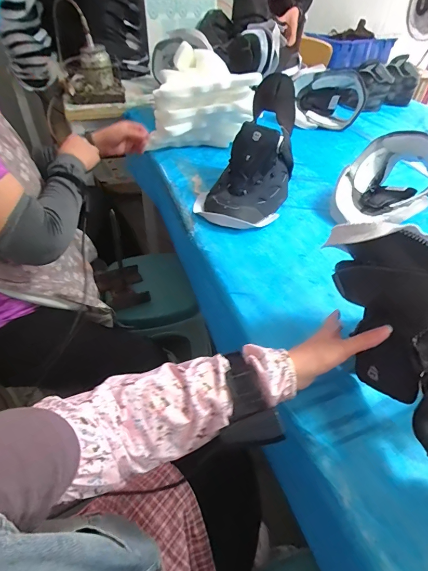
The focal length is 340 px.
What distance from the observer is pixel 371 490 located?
38.9cm

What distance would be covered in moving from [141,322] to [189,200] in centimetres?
36.7

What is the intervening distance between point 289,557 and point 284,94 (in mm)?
944

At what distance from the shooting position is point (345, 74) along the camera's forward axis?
1084 mm

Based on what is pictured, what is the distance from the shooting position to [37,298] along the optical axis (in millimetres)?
756

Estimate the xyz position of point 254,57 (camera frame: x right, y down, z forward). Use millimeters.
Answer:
(148, -837, 1252)

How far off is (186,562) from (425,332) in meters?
0.444

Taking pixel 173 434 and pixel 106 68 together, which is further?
pixel 106 68

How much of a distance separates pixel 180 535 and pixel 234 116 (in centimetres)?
100.4

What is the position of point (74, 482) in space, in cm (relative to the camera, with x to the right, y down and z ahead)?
(-11.9, 16.7, 28.9)

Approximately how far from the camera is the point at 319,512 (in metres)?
0.486

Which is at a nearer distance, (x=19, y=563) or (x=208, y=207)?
(x=19, y=563)

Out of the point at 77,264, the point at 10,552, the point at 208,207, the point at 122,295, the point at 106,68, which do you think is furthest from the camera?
the point at 106,68

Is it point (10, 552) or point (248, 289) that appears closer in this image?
point (10, 552)

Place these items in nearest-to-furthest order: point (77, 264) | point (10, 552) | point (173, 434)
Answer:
point (10, 552) → point (173, 434) → point (77, 264)

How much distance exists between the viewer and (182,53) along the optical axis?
1.035 meters

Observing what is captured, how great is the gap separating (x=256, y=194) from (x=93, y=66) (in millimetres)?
954

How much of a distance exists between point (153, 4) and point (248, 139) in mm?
1090

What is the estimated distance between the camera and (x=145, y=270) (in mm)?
1083

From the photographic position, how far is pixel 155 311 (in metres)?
0.979

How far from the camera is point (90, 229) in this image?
3.533ft

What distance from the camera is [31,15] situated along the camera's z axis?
1.391 meters

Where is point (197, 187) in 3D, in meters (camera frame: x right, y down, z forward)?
(-0.041, -0.246, 0.862)
